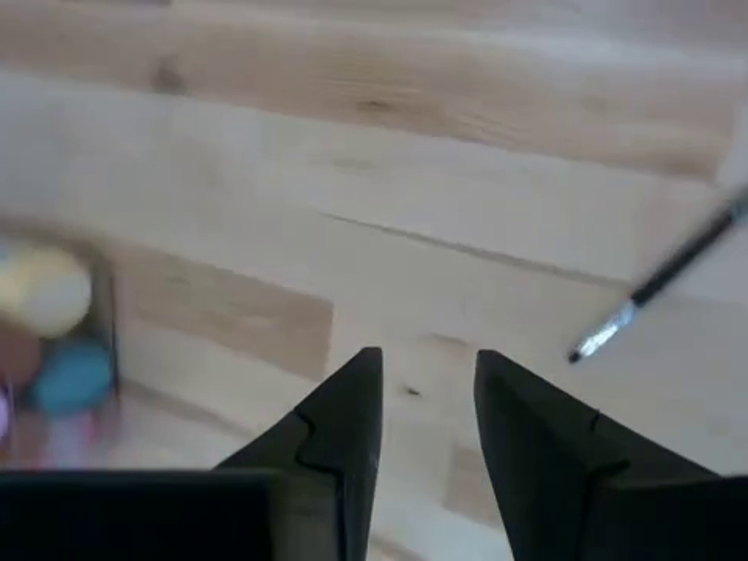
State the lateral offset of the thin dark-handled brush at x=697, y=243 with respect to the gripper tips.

right by 0.108 meters

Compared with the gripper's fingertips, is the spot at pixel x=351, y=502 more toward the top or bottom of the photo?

bottom

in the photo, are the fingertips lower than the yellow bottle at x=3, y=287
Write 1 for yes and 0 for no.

1

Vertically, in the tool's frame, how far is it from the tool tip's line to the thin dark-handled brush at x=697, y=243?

up by 0.003 meters

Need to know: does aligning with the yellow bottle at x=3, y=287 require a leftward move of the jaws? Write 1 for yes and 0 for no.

1

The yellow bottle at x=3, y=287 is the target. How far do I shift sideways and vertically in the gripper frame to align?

left by 0.221 meters / down by 0.044 meters

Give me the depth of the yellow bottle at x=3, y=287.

0.279 meters

